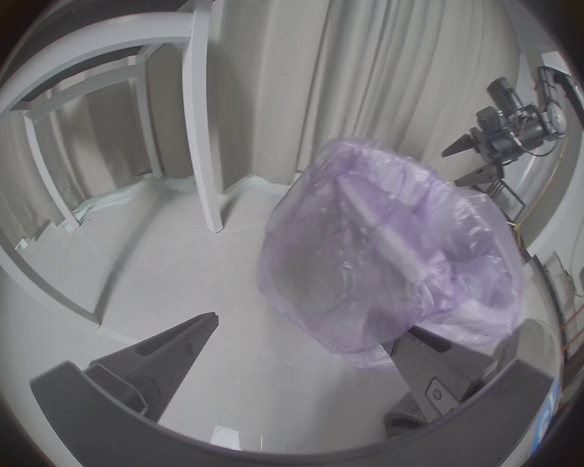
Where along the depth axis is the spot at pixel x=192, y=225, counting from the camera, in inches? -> 14.3 in
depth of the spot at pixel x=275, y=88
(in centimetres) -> 33.1 cm
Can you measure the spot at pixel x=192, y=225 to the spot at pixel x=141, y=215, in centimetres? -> 17.4 cm
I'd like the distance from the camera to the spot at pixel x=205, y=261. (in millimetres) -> 306 mm
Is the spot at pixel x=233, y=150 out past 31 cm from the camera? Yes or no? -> Yes
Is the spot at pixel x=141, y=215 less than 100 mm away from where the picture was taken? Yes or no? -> No
